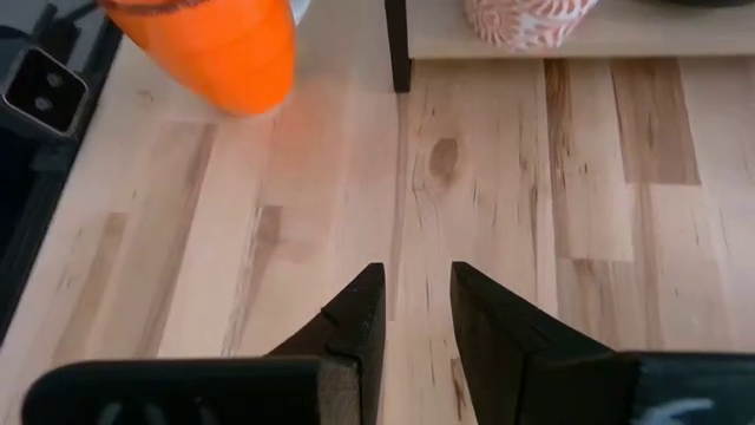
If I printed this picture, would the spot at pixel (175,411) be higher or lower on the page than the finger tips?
lower
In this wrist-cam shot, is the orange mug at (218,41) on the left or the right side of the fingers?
left
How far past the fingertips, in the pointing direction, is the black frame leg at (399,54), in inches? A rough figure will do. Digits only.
5
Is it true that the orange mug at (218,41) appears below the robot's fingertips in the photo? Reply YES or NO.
NO
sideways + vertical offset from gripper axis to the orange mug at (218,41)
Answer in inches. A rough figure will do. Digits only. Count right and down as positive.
-4, -3
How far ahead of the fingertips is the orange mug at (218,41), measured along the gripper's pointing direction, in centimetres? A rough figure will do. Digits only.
10
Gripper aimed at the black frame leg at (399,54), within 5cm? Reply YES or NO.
NO
